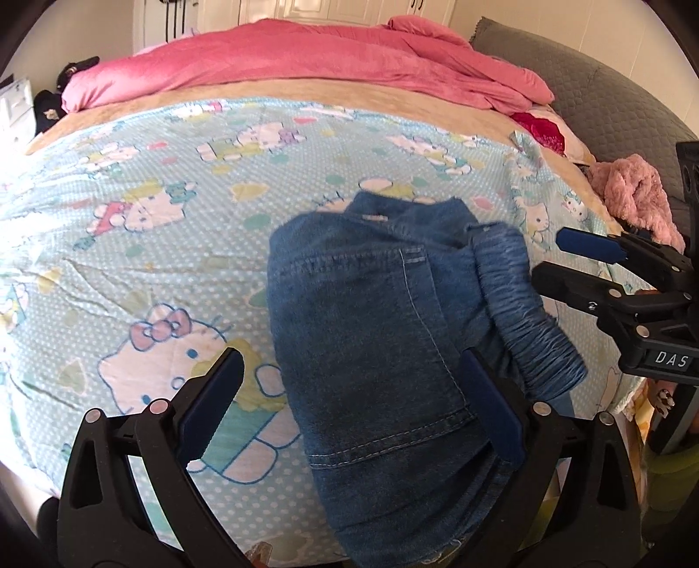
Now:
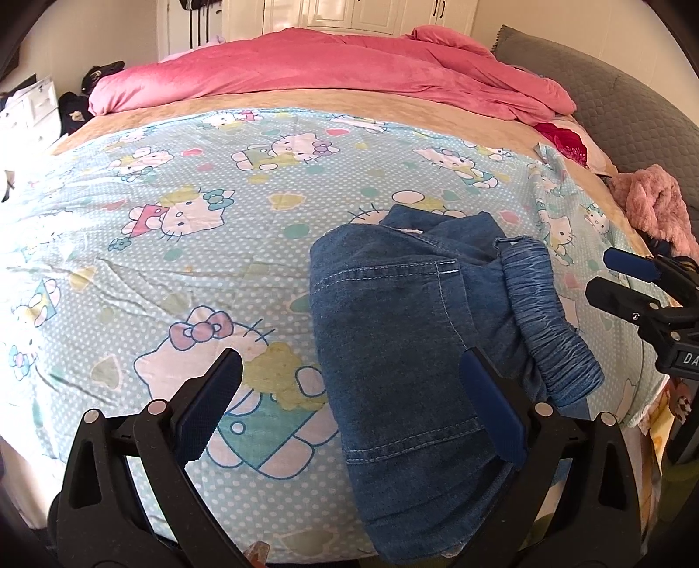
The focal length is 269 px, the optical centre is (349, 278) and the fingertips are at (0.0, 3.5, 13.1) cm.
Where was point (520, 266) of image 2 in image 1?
[493, 253]
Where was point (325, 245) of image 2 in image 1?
[283, 235]
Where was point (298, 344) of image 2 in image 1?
[257, 341]
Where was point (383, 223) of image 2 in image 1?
[347, 211]
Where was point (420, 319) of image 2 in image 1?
[384, 311]
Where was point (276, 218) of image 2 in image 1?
[237, 209]
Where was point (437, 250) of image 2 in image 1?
[402, 237]
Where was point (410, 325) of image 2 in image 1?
[372, 318]
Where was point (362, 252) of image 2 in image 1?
[321, 241]
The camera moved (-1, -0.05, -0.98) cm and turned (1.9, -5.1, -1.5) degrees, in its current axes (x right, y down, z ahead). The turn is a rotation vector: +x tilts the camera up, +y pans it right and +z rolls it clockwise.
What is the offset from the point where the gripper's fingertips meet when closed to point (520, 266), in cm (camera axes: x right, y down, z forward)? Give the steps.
Same point in image 1: (493, 253)
Lens distortion: too large to triangulate
Estimated depth ~ 13.6 cm
Right of the camera ~ 10.1 cm
Down from the camera ~ -0.7 cm
From the fingertips = (right, down, depth) - fingertips = (10.1, -0.7, 13.6) - (0.0, 3.5, 13.1) = (10.1, -4.2, 0.5) cm
Is that point where the fingertips would close? no
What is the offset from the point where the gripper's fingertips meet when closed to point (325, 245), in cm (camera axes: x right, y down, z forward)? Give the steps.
Same point in image 1: (283, 235)
Lens distortion: too large to triangulate
Estimated depth ~ 16.8 cm
Right of the camera = (x - centre x) * depth / focal length = (325 - 349) * 16.8 / 269 = -1.5 cm
Down from the camera = (y - centre y) * depth / focal length = (245 - 278) * 16.8 / 269 = -2.1 cm
From the fingertips = (right, down, depth) - fingertips = (-1.5, -2.1, 16.8) - (0.0, 3.5, 13.1) = (-1.5, -5.6, 3.7) cm
Is that point where the fingertips would close? no
